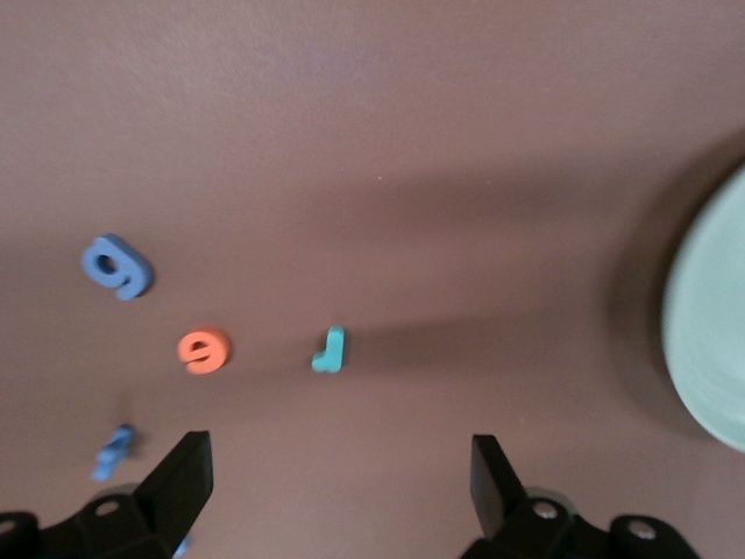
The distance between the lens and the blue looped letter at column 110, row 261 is 9 in.
